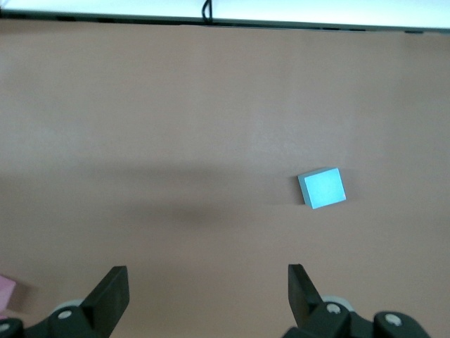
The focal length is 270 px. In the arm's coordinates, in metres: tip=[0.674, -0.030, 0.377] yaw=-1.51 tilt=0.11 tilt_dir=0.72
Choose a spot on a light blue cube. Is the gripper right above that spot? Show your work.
Light blue cube: at (322, 188)
Spot straight below the gripper: (232, 194)
Gap right in the image ~ 0.161 m
Gap up in the image ~ 0.014 m
Image right, in the arm's axes = (cos(yaw), sin(yaw)) = (cos(-1.51), sin(-1.51)) = (0.061, -0.998)
Image up, in the arm's axes = (-sin(yaw), cos(yaw)) = (0.998, 0.061)
Move = gap right * image right + gap up * image up = 0.161 * (0.061, -0.998) + 0.014 * (0.998, 0.061) = (0.024, -0.160) m
Target = tip + move = (0.674, -0.030) + (0.024, -0.160) = (0.698, -0.190) m
Length of the move = sqrt(0.024**2 + (-0.160)**2) = 0.162 m
Lined up (within 0.02 m)? 0.162 >= 0.02, so no
